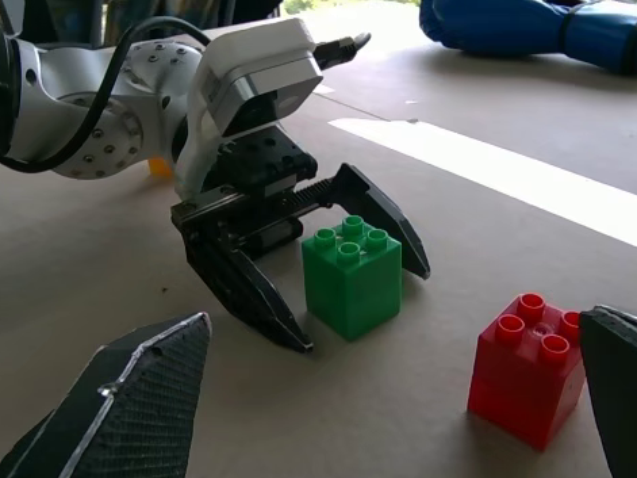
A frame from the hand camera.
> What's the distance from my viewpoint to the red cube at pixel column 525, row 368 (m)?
0.170 metres
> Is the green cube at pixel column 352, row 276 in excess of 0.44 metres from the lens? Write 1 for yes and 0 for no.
0
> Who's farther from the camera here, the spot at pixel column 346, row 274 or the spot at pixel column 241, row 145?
the spot at pixel column 241, row 145
